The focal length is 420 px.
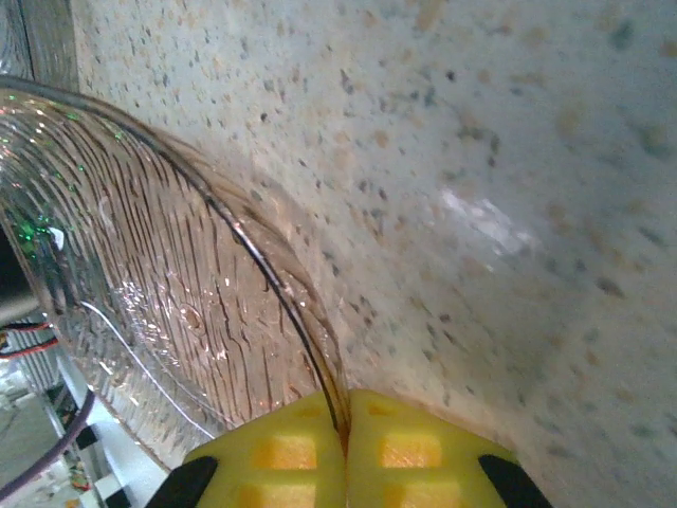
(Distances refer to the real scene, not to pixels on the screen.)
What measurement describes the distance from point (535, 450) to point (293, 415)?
4.2 cm

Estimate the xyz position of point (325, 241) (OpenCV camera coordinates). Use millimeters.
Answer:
(-3, -3, 88)

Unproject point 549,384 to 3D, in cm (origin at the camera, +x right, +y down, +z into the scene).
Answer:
(3.1, 1.9, 6.2)

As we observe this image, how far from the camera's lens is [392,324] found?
0.268 feet

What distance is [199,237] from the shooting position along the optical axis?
0.383 ft

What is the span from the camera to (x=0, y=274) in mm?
250

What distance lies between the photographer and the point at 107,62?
141 mm

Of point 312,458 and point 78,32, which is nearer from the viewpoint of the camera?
point 312,458

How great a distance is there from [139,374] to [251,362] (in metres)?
0.084

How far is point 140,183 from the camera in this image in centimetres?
12.8

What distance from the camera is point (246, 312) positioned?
0.372 ft

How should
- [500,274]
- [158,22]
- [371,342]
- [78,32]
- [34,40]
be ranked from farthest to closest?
[34,40] → [78,32] → [158,22] → [371,342] → [500,274]

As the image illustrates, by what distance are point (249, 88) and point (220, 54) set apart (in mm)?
12

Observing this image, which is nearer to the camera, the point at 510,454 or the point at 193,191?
the point at 510,454

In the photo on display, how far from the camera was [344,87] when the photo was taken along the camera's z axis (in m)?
0.071

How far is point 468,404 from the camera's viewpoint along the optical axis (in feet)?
0.245

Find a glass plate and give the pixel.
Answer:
(160, 307)

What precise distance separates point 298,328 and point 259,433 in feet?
0.095
